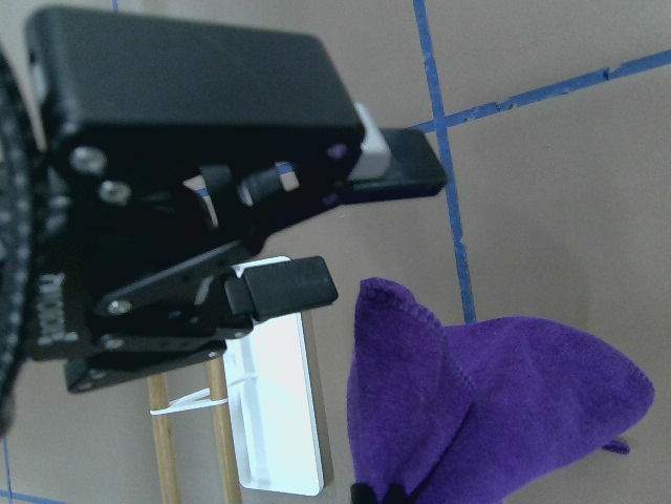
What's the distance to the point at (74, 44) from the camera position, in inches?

3.9 inches

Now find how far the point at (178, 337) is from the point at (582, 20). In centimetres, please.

36.7 centimetres

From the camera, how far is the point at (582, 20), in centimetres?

36.4 centimetres

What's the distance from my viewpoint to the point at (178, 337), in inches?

7.4 inches

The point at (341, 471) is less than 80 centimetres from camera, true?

Yes

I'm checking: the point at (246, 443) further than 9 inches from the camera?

Yes

